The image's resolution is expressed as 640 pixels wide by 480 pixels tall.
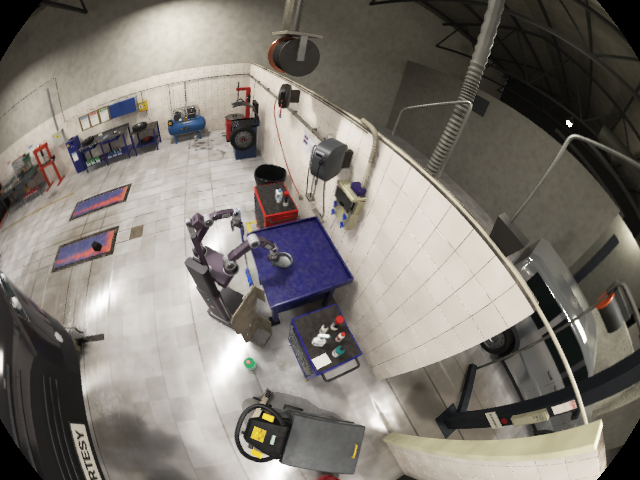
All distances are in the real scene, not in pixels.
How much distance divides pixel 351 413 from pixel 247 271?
2.27 metres

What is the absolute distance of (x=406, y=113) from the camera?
7.50 meters

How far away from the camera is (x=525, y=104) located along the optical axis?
749.8cm

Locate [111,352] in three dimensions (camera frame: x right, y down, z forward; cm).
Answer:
(-284.9, 153.7, 176.2)

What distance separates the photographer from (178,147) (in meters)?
5.11

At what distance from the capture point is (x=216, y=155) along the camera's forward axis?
5003mm

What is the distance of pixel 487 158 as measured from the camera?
201.95 inches

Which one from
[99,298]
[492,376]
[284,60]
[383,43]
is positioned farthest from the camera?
[383,43]

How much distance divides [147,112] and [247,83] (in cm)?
322.0

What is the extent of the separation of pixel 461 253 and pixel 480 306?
351 millimetres

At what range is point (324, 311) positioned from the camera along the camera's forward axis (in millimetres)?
1981

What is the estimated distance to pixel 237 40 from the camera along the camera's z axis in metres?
4.10

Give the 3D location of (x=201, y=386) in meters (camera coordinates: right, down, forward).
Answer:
(-1.391, 1.719, 1.931)

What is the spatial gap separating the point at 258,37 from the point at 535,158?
8.46 metres

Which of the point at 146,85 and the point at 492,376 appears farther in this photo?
the point at 146,85

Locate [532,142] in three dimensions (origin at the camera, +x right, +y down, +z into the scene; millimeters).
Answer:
(5808, -2665, 3595)

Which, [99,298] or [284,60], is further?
[99,298]

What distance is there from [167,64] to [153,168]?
10.153ft

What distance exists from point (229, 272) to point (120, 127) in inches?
271.16

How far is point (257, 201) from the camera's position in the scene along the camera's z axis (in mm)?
3092

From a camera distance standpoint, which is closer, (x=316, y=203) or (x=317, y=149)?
(x=317, y=149)

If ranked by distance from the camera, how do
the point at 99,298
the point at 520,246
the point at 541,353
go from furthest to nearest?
the point at 99,298
the point at 541,353
the point at 520,246

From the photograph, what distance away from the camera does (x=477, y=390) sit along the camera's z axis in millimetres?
2250
